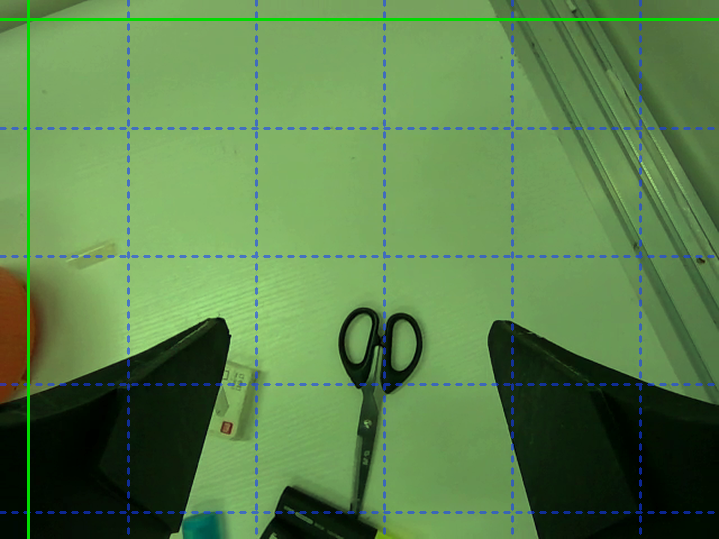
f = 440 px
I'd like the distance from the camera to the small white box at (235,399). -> 13.3 inches.
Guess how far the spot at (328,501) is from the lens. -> 12.8 inches.
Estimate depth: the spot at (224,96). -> 16.4 inches.
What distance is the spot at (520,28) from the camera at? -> 16.4 inches.
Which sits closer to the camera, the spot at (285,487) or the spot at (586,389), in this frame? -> The spot at (586,389).
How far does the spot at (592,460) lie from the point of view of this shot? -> 3.3 inches.
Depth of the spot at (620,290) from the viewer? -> 13.3 inches.
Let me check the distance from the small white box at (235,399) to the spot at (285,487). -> 3.0 inches.
